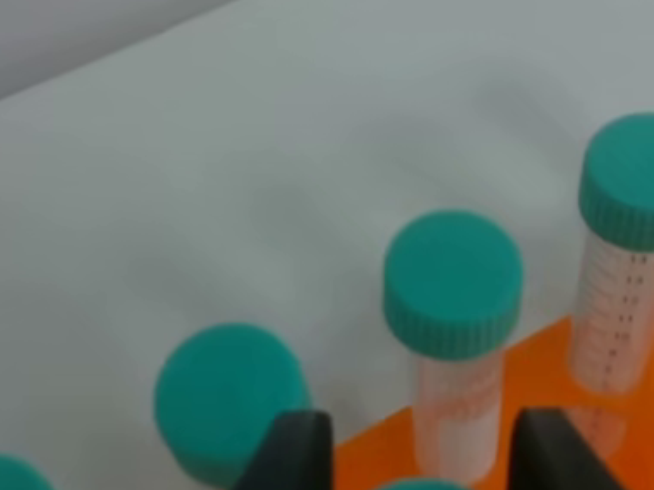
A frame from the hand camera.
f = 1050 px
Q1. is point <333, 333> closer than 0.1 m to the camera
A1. No.

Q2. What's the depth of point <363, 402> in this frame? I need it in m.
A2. 0.288 m.

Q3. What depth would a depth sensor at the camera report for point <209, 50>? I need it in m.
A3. 0.374 m.

